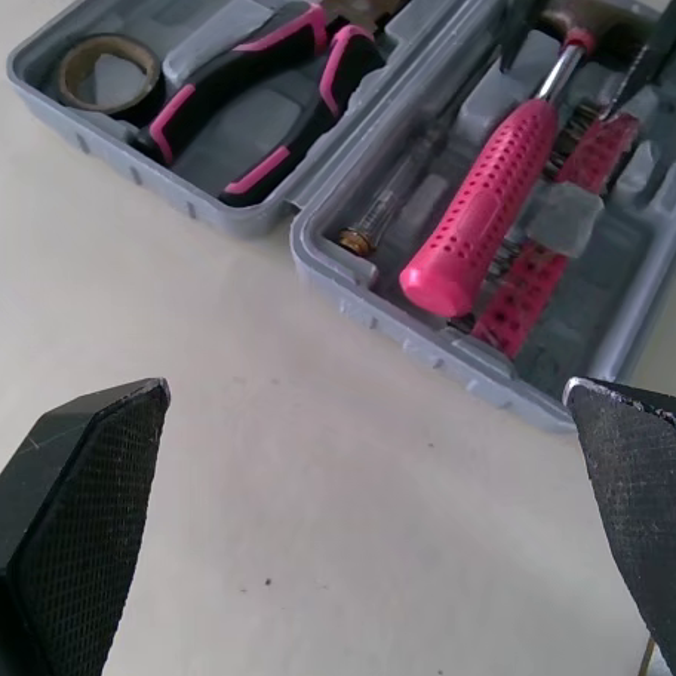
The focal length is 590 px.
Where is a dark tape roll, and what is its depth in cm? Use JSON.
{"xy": [141, 108], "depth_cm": 22.3}
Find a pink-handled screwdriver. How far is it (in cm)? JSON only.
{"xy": [441, 279], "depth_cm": 18.6}
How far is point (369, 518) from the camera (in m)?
0.18
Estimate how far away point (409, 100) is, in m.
0.22
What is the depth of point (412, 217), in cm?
21.7
